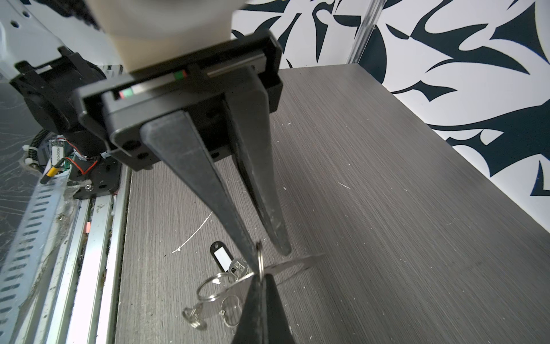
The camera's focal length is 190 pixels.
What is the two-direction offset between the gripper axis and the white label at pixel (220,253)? left by 6.6 cm and down by 13.3 cm
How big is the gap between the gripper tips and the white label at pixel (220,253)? 20.2 cm
